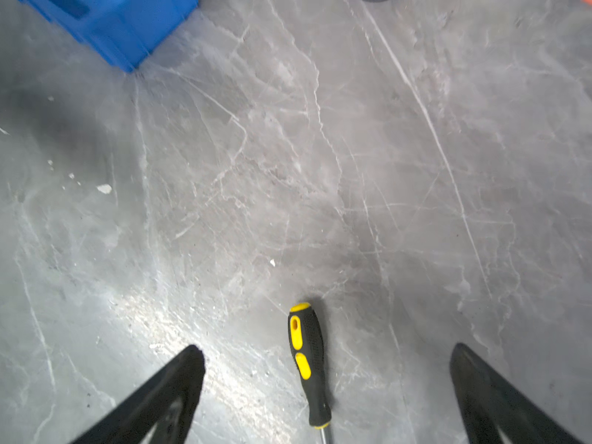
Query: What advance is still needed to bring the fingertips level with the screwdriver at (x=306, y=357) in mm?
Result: 60
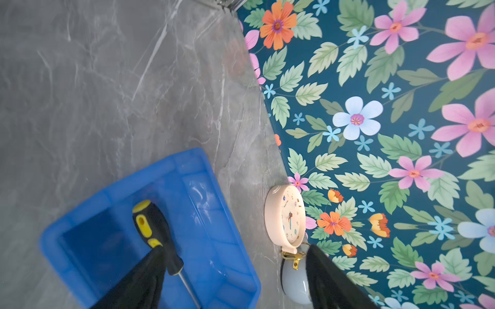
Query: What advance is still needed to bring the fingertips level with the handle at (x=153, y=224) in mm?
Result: 63
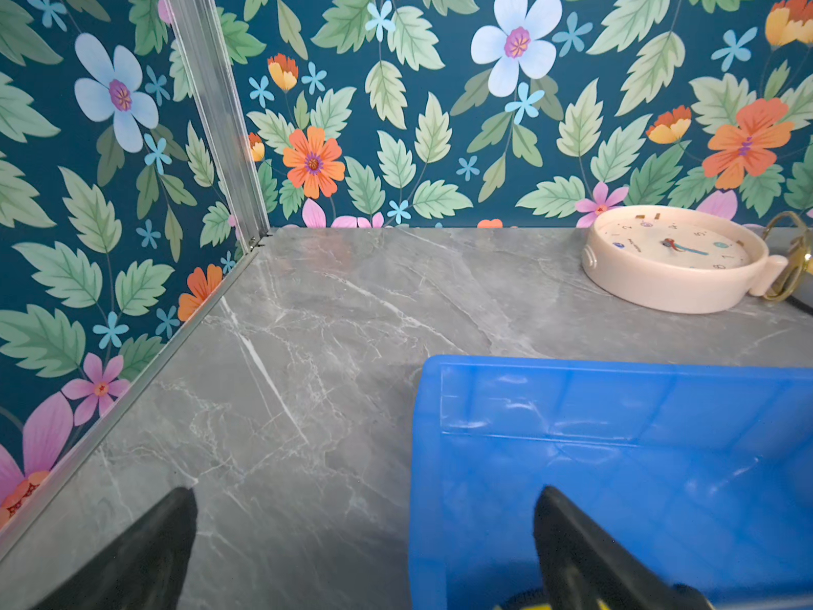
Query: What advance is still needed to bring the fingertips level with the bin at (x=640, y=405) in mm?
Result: 78
